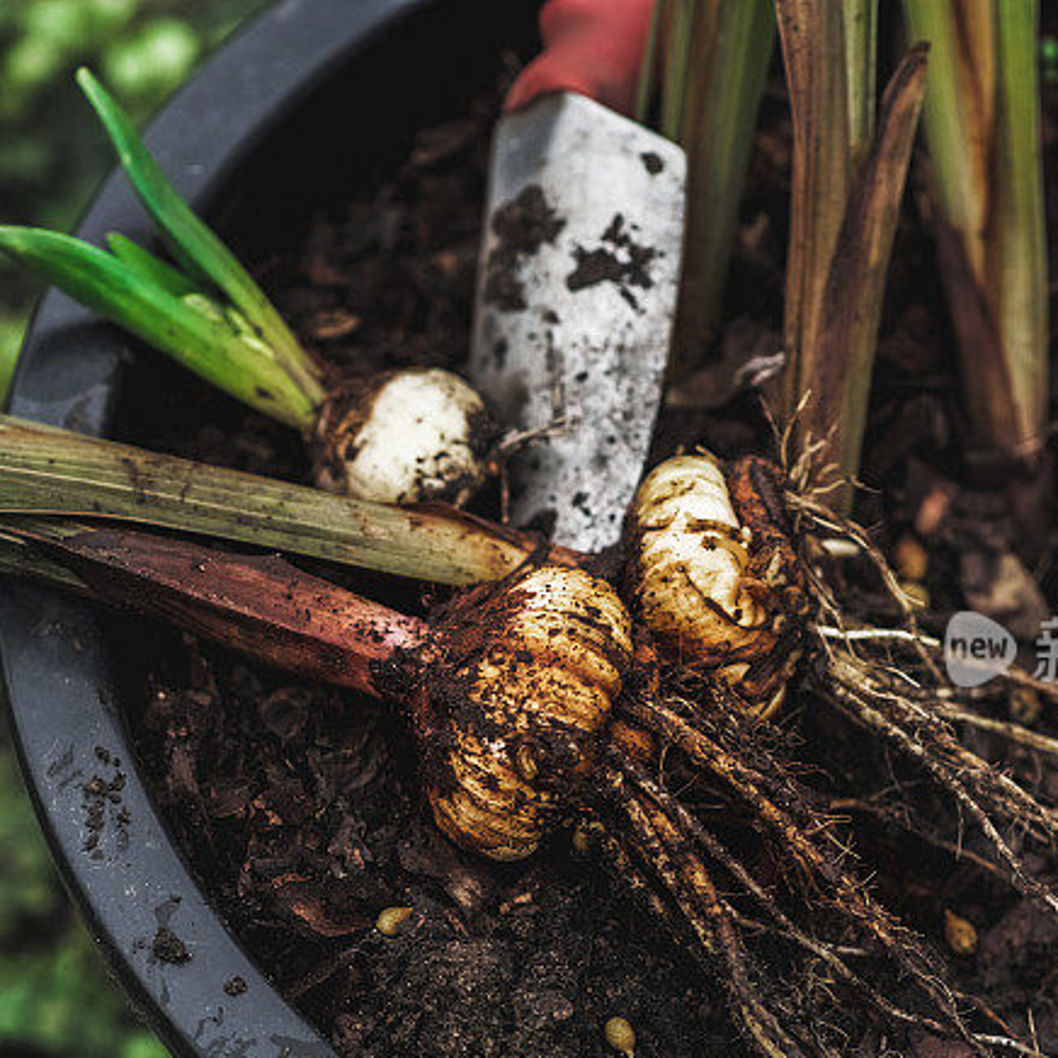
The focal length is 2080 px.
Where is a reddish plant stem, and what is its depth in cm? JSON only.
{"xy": [239, 600], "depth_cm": 50.4}
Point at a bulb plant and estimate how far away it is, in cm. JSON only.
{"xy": [260, 340], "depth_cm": 55.4}
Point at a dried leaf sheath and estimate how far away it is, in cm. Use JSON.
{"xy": [124, 486], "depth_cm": 51.1}
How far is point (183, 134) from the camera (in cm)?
56.8
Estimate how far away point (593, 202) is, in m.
0.56
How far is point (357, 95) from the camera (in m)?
0.59
